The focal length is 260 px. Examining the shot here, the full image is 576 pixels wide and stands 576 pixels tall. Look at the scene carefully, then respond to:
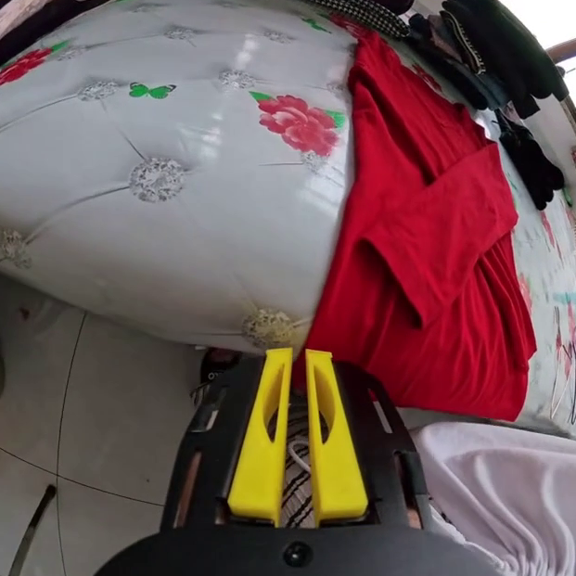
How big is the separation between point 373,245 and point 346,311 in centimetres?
4.8

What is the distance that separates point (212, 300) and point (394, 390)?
163 millimetres

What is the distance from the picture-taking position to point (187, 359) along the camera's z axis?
0.828m

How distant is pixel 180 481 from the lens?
55 mm

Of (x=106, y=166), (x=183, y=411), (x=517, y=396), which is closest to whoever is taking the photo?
(x=106, y=166)

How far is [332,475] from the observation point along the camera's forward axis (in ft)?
0.189

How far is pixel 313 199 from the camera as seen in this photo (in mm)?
176

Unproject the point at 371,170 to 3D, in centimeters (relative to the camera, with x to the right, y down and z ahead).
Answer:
(6.7, -10.1, 20.6)

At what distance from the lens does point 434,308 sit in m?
0.178

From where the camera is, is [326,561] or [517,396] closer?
[326,561]

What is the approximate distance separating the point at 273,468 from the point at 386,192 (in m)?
0.214

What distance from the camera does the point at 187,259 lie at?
0.141 meters

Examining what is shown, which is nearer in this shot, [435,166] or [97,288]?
[97,288]

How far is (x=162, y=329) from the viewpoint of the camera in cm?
17.0

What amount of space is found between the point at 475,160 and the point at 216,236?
0.395m

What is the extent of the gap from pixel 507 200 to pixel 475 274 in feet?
0.722

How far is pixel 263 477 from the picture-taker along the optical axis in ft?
0.189

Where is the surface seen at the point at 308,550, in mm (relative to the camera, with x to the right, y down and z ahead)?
(4, 54, 36)

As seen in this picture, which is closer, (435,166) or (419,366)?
(419,366)

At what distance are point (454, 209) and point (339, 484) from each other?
28.4 centimetres

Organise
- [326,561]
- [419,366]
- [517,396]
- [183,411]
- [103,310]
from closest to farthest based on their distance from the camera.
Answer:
[326,561] < [103,310] < [419,366] < [517,396] < [183,411]

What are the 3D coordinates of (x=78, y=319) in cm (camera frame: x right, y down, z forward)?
(-71.5, 6.3, 73.0)

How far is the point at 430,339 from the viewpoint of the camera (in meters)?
0.190
